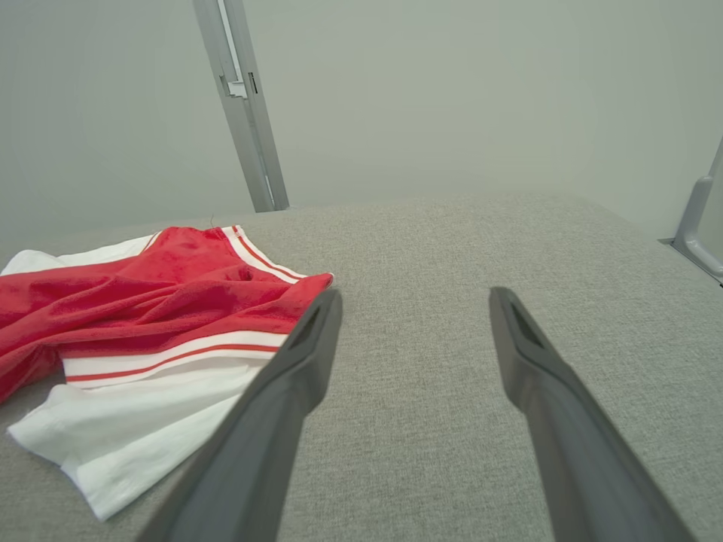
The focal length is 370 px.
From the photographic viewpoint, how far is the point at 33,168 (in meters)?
0.760

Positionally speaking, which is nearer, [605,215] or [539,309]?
[539,309]

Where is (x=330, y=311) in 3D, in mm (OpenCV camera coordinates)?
(-8, 11, 99)

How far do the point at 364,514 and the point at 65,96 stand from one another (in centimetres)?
85.4

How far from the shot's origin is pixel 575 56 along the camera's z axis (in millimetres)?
650

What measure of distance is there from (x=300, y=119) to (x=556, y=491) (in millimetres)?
758

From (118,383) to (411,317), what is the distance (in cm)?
19.2

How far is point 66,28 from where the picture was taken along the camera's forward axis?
2.079 ft

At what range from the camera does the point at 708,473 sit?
0.161m

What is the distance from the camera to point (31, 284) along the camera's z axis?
26.7cm

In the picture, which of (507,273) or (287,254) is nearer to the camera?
(507,273)

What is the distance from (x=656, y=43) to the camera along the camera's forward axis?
629 mm

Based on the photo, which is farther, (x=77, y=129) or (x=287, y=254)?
(x=77, y=129)

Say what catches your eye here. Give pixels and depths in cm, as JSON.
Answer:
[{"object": "garment", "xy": [147, 300], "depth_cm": 25.8}]

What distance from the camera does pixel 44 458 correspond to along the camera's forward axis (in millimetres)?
216

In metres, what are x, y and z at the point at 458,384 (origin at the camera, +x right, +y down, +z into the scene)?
(0.059, 0.069, 0.220)

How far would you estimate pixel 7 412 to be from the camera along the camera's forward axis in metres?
0.243

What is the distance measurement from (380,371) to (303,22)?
644 mm
